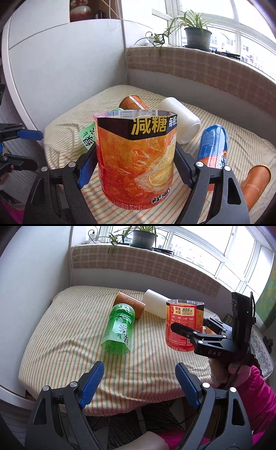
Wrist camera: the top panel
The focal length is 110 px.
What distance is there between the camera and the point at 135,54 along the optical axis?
1.646 ft

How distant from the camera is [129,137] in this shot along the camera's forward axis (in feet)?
0.202

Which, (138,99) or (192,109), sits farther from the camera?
(192,109)

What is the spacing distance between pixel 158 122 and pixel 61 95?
1.575 ft

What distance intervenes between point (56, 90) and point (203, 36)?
70.1 centimetres

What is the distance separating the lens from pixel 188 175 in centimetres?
6.5

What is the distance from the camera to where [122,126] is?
0.062 metres

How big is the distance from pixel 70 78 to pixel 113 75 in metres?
0.244

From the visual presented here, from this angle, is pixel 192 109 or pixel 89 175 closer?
pixel 89 175

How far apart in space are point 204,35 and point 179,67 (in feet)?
0.751

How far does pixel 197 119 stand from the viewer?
17.8cm

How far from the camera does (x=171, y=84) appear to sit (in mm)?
447

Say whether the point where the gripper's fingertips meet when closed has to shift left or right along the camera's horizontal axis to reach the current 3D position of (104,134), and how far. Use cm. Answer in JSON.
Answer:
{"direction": "left", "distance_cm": 2.2}

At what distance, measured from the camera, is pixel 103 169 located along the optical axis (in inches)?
2.89

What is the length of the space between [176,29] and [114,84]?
0.922m

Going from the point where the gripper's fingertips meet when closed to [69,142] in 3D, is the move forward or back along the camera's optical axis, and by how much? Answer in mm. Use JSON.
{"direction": "forward", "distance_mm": 103}

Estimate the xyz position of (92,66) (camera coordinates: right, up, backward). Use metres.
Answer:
(-0.212, 0.233, -0.449)

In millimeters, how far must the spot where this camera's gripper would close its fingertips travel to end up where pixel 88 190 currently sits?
129

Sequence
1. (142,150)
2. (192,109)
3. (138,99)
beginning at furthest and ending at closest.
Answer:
(192,109) > (138,99) > (142,150)

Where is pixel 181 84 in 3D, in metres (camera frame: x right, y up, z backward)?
(0.194, 0.127, -0.416)

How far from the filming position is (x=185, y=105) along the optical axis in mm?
329

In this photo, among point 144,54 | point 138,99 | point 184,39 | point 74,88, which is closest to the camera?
point 138,99

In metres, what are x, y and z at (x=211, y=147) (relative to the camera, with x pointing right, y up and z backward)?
(0.120, -0.053, -0.133)

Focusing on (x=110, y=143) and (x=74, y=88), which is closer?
(x=110, y=143)

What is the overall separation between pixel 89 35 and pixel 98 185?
1.833 ft

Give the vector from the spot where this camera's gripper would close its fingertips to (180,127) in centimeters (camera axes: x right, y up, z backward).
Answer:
(8.0, 1.3, -5.1)

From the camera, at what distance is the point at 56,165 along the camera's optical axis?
0.573 ft
